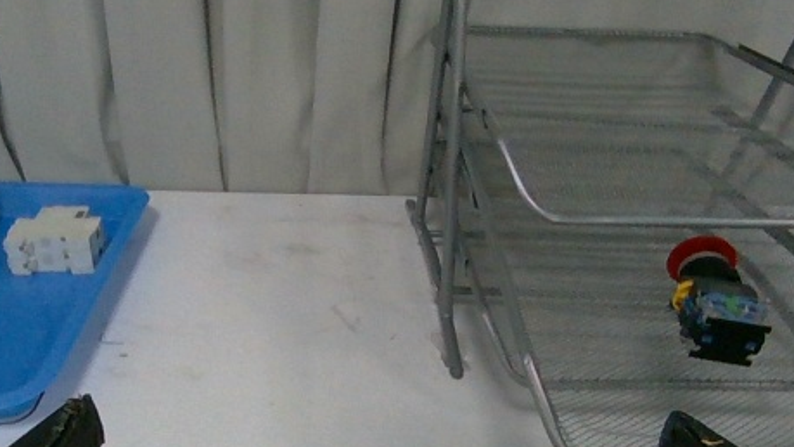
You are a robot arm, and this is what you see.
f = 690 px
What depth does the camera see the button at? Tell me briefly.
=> Looks like 36.7 centimetres.
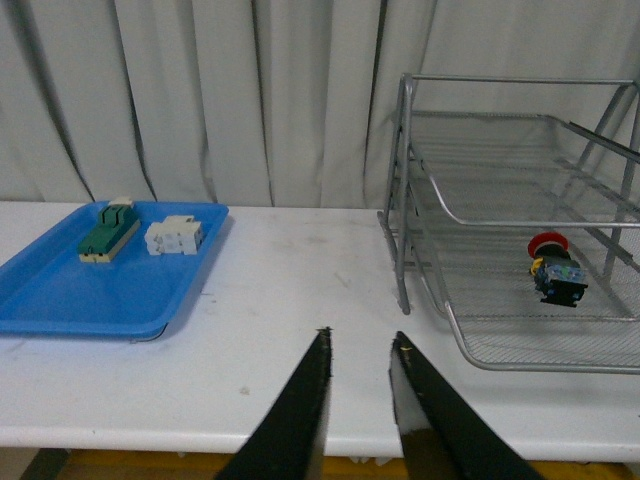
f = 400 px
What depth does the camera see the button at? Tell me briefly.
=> Looks like 36.4 centimetres.
